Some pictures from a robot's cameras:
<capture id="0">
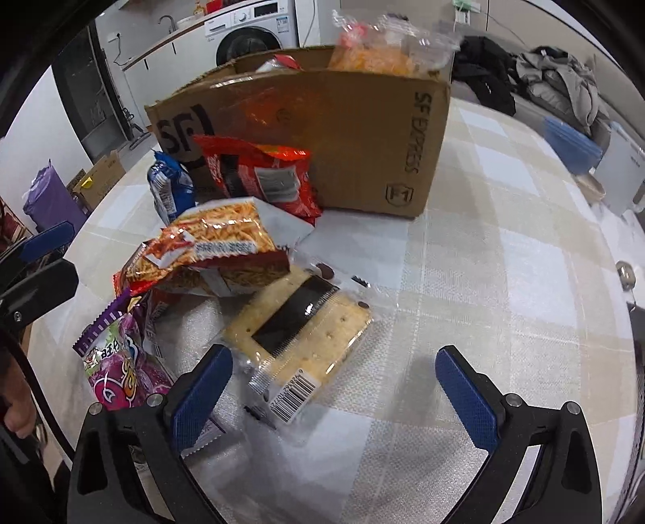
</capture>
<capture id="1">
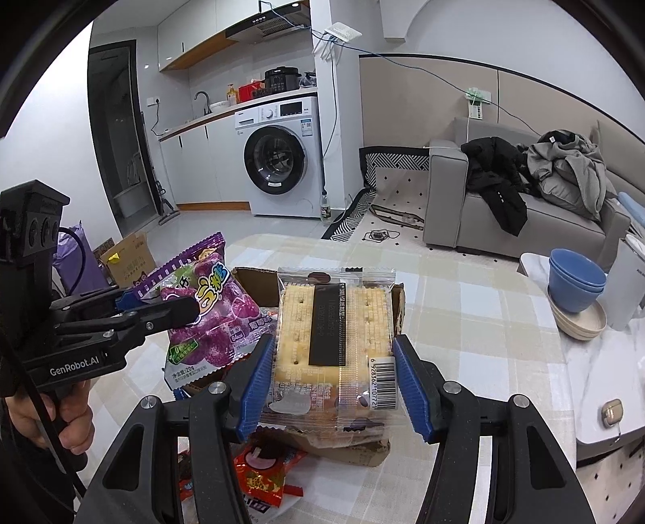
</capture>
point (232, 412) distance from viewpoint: 0.067 m
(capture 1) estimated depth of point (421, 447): 0.211 m
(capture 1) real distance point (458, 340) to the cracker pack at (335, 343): 0.274 m
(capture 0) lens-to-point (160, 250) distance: 0.094 m
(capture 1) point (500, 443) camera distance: 0.055 m
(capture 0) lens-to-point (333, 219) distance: 0.173 m
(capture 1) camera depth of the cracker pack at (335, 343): 0.121 m
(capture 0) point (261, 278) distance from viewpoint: 0.108 m
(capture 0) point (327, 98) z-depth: 0.096 m
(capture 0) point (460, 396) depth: 0.081 m
